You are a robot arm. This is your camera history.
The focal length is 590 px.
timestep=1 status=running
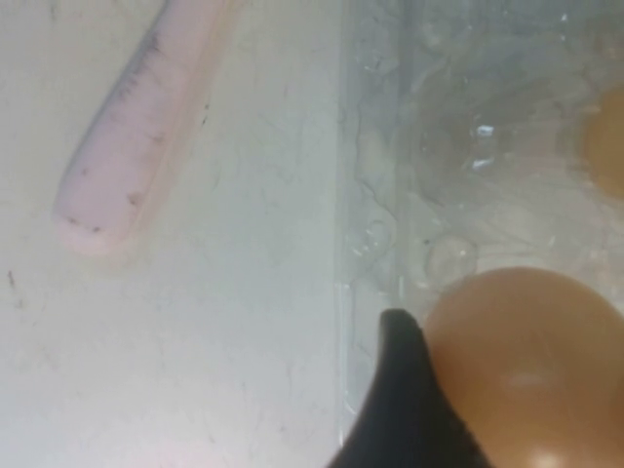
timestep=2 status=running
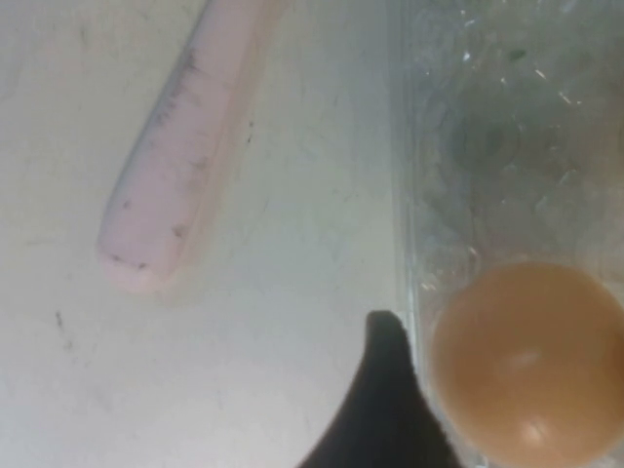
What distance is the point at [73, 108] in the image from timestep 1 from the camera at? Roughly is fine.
Roughly 17 cm.

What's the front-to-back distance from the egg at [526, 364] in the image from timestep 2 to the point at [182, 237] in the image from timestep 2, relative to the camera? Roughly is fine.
Roughly 4 cm.

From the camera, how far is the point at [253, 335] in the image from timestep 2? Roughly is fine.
Roughly 17 cm.

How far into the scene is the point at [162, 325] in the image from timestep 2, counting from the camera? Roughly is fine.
Roughly 17 cm.

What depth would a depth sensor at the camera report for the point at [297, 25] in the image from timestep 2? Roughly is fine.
Roughly 15 cm.

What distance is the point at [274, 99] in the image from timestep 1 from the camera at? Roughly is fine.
Roughly 17 cm.

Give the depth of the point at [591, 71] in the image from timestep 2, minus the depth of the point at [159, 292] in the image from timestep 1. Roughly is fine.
-3 cm.

